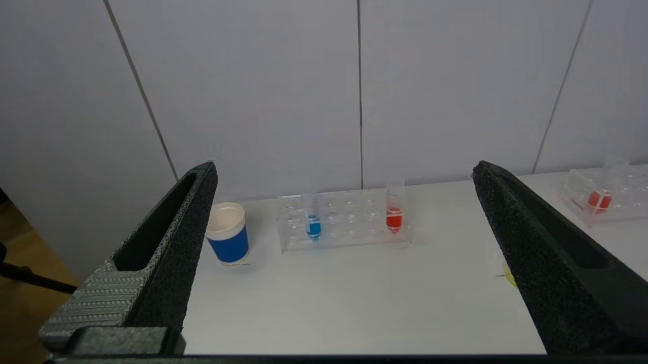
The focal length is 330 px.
(1) What is the depth value of the blue-pigment tube located at x=313, y=225?
[A] 29.5 centimeters
[B] 8.1 centimeters
[C] 15.5 centimeters
[D] 56.4 centimeters
Solution: [D] 56.4 centimeters
(2) distance from camera to the red-pigment tube located at x=393, y=218?
[A] 56.2 centimeters
[B] 33.9 centimeters
Solution: [A] 56.2 centimeters
(3) In this picture, how far from the camera is the spot at pixel x=468, y=15?
[A] 25.9 centimeters
[B] 54.5 centimeters
[C] 114.9 centimeters
Solution: [B] 54.5 centimeters
(4) Checking: how far is the spot at pixel x=600, y=148 from my camera right now?
[A] 149.4 centimeters
[B] 71.3 centimeters
[C] 655.0 centimeters
[D] 312.8 centimeters
Solution: [B] 71.3 centimeters
(5) Tell me the distance from the viewpoint to the spot at pixel x=292, y=165.
[A] 71.0 centimeters
[B] 19.6 centimeters
[C] 30.1 centimeters
[D] 46.2 centimeters
Solution: [A] 71.0 centimeters
